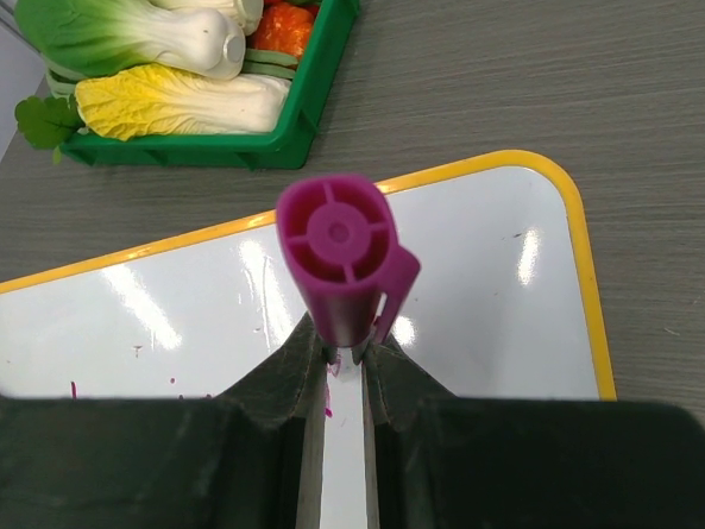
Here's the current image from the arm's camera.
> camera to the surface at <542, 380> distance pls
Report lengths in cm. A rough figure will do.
Roughly 18 cm
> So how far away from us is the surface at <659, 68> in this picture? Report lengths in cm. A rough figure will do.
Roughly 35 cm
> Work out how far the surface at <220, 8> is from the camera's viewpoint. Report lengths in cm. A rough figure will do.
Roughly 39 cm
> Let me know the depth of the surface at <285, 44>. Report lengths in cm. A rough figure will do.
Roughly 43 cm
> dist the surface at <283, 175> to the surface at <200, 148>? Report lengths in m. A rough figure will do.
Roughly 0.08 m
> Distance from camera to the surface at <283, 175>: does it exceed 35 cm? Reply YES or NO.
YES
